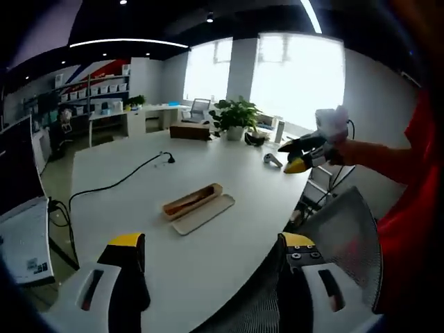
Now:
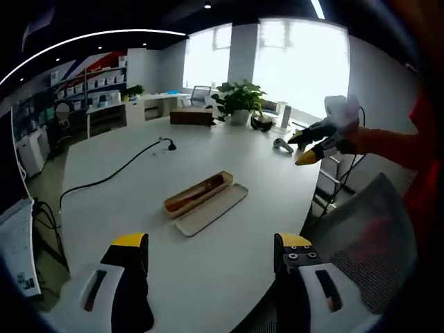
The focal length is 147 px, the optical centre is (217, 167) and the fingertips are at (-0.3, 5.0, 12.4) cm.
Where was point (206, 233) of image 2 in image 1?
[198, 233]
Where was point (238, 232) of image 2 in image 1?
[224, 233]
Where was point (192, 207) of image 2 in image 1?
[186, 212]
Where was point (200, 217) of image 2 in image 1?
[192, 220]
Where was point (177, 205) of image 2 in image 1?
[174, 209]
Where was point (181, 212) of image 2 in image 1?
[177, 216]
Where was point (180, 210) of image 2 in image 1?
[176, 214]
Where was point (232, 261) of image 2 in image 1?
[218, 256]
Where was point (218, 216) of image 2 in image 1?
[208, 219]
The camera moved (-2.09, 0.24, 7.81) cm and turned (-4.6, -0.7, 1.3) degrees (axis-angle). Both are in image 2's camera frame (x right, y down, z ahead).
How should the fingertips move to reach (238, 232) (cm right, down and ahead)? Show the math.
In image 1: (224, 233)
Lens distortion: too large to triangulate
Depth: about 32.2 cm
Right of the camera: about 5.0 cm
Down from the camera: about 15.1 cm
From the fingertips = (right, down, depth) - fingertips = (5.0, 15.1, 32.2) - (-0.3, 5.0, 12.4) = (5.3, 10.1, 19.8) cm
Is that point where the fingertips would close? no
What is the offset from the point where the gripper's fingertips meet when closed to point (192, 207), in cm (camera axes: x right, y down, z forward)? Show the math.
In image 1: (186, 212)
Lens distortion: small
Without the rotation = (186, 212) rotated by (4.6, 0.7, -1.3) degrees = (189, 200)
Parallax in y = 200 - 207 = -7 px, too small to triangulate
Depth: about 36.8 cm
Right of the camera: about -6.3 cm
Down from the camera: about 10.3 cm
From the fingertips = (right, down, depth) - fingertips = (-6.3, 10.3, 36.8) - (-0.3, 5.0, 12.4) = (-6.0, 5.3, 24.4) cm
Is that point where the fingertips would close? no
